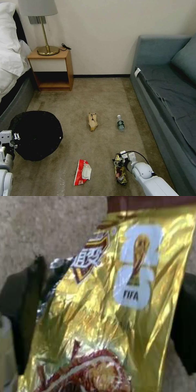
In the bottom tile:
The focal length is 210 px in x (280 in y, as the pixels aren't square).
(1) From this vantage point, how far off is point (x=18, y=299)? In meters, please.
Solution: 0.091 meters
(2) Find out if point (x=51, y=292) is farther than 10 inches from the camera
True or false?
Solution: false
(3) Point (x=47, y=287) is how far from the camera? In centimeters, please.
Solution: 12.2 centimeters
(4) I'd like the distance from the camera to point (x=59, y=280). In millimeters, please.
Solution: 120 millimeters
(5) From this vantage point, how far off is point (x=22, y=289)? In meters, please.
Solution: 0.097 meters
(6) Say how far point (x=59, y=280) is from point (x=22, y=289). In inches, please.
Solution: 1.1 inches
